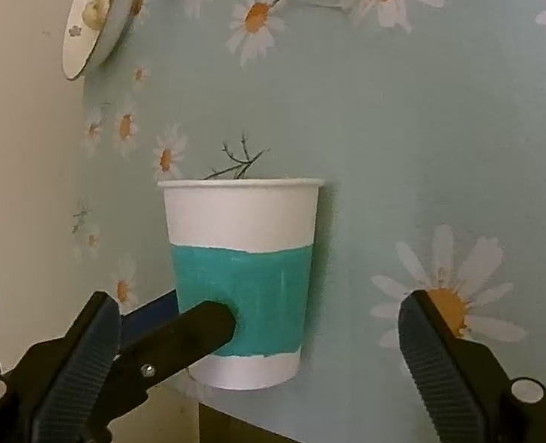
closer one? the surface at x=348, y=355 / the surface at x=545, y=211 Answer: surface at x=545, y=211
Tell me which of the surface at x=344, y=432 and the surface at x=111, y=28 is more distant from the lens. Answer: surface at x=111, y=28
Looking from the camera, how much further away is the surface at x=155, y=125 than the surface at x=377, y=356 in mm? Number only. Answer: 181
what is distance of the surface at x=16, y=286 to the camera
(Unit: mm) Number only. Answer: 706
